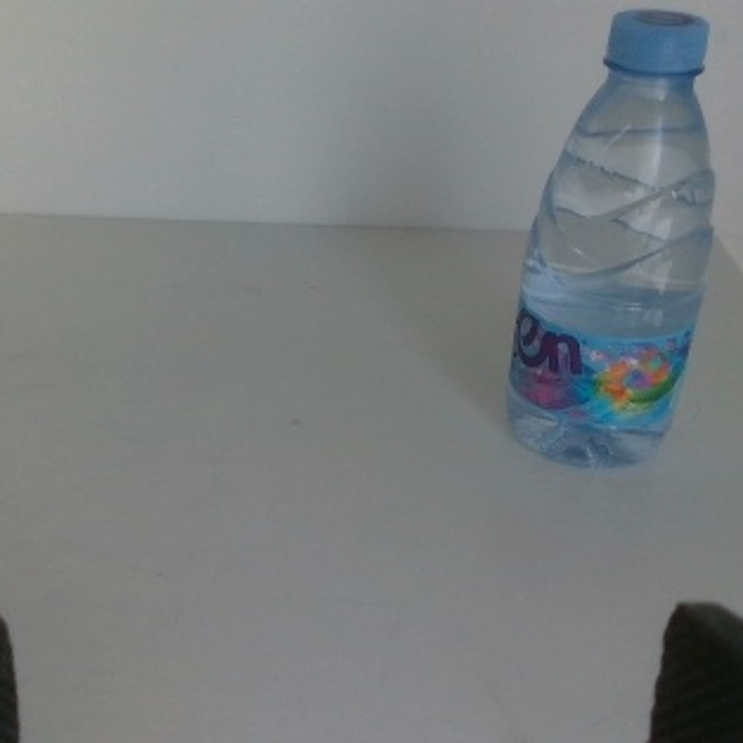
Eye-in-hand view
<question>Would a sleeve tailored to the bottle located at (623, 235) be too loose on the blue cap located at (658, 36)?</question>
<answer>Yes.</answer>
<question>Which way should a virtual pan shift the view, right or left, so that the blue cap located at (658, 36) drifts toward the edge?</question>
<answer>Left.</answer>
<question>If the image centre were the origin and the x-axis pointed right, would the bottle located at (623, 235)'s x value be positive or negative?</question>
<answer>Positive.</answer>
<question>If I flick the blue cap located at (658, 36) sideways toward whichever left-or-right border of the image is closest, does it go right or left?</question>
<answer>Right.</answer>
